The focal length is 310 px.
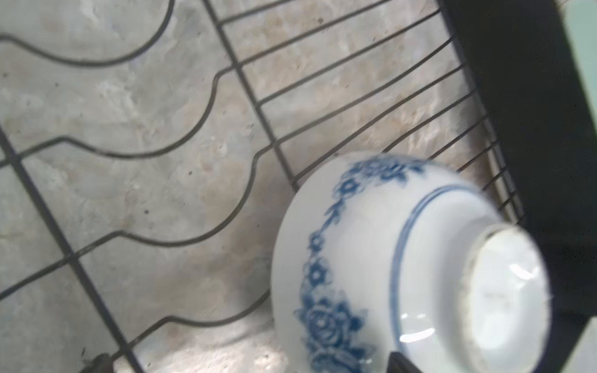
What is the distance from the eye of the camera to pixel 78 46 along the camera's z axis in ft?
0.385

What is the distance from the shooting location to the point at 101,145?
0.119 m

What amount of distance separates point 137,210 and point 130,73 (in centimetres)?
5.8

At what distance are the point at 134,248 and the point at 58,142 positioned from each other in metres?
0.051

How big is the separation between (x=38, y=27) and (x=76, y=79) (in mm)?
23

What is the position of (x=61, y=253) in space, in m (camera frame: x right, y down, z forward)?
(-0.095, 0.025, 0.108)

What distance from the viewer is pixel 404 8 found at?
22.6cm

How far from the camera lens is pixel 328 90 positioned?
18.5cm

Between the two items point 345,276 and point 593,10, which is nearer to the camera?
point 345,276

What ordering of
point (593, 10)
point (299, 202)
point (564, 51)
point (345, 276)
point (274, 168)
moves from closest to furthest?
point (345, 276) → point (299, 202) → point (274, 168) → point (564, 51) → point (593, 10)

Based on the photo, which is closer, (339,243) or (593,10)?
(339,243)

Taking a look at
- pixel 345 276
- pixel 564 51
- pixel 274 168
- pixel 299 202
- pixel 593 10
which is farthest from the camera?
pixel 593 10

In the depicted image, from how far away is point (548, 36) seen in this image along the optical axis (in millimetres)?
191

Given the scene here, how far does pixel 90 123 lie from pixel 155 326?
0.285 feet

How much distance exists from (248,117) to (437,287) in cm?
10.8

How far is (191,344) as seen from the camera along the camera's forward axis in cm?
13.2

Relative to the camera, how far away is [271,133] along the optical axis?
163mm

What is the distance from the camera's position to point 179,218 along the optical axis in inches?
5.26

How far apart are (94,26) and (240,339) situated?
150 millimetres

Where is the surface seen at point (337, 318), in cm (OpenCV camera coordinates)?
(1.2, 4.1, 10.4)

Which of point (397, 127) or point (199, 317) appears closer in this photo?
point (199, 317)

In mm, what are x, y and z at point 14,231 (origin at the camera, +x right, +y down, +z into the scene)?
(-109, 16, 100)

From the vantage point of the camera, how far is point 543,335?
120 mm
